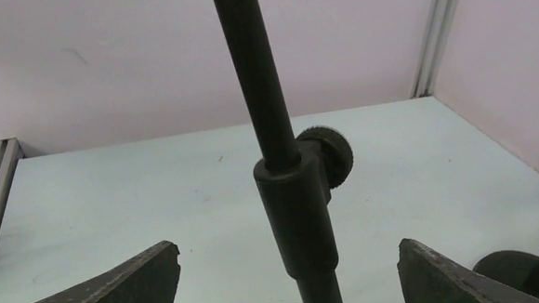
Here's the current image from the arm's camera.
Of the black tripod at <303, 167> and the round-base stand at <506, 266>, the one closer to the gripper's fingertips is the black tripod.
